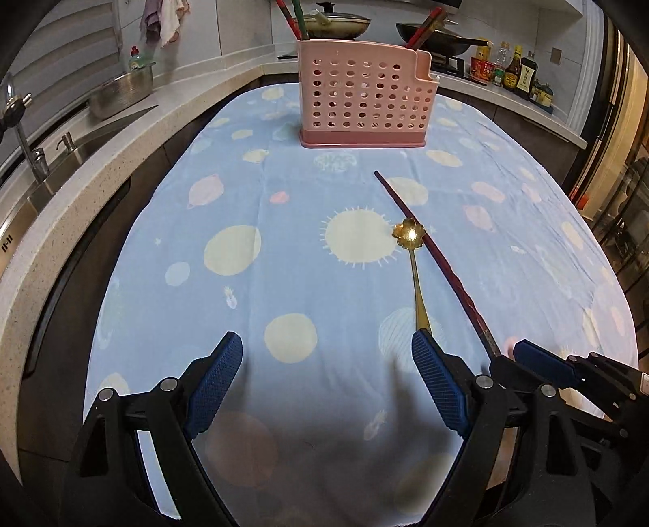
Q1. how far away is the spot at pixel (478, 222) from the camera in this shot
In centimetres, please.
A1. 22.6 cm

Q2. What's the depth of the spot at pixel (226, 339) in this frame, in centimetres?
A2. 10.8 cm

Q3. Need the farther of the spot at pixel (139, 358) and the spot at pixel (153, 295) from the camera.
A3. the spot at pixel (153, 295)

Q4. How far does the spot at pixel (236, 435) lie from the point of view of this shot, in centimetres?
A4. 11.4 cm

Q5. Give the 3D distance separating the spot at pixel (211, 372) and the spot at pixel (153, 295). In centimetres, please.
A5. 13.2 cm

